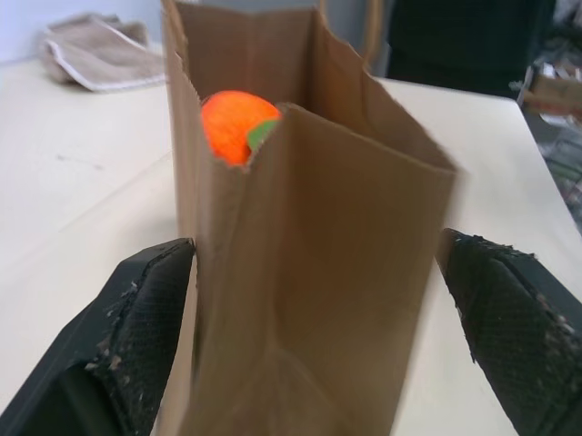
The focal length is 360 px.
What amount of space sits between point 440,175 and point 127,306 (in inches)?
2.64

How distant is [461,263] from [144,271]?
0.237 feet

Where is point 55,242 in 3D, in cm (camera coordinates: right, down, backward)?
(-16.3, 1.6, -24.7)

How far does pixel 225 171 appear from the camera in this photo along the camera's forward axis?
75 mm

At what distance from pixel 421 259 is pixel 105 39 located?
2.043ft

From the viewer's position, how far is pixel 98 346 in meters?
0.057

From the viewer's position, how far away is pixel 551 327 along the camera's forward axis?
6.0cm

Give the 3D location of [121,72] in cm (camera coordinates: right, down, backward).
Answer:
(-24.3, -21.2, -50.9)

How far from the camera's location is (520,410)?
67mm

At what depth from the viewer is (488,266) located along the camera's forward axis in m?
0.077

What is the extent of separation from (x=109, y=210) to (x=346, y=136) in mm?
251

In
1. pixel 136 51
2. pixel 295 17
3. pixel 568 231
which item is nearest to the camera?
pixel 295 17

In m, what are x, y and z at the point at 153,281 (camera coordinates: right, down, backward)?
(-0.028, 0.012, -0.072)

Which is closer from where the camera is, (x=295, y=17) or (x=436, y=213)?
(x=436, y=213)

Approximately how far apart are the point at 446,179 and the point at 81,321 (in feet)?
0.248

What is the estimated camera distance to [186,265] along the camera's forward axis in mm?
90

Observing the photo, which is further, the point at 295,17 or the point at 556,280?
the point at 295,17

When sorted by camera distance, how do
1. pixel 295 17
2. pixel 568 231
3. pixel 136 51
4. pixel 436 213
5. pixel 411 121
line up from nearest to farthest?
1. pixel 436 213
2. pixel 411 121
3. pixel 295 17
4. pixel 568 231
5. pixel 136 51

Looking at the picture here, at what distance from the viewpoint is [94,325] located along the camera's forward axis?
60 mm

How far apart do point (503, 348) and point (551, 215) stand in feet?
0.991

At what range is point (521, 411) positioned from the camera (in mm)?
67

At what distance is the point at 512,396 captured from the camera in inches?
2.73
